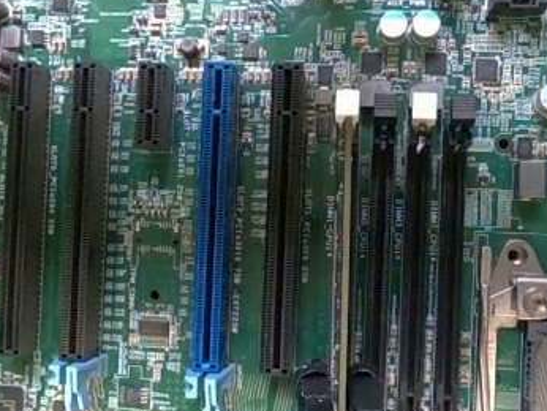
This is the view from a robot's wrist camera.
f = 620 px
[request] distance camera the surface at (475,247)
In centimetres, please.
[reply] Approximately 17.8 centimeters.
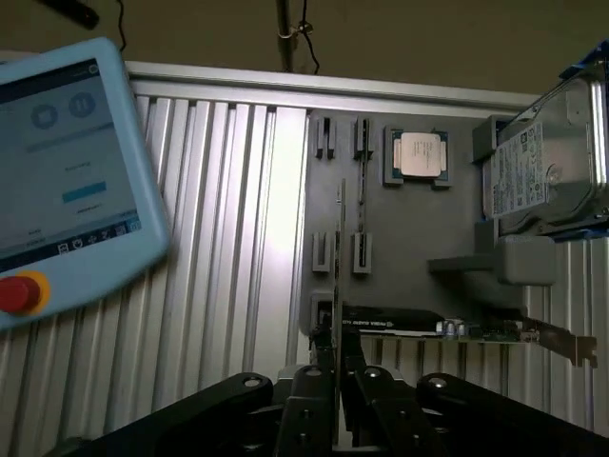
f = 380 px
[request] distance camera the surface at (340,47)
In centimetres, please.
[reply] Approximately 131.0 centimeters.
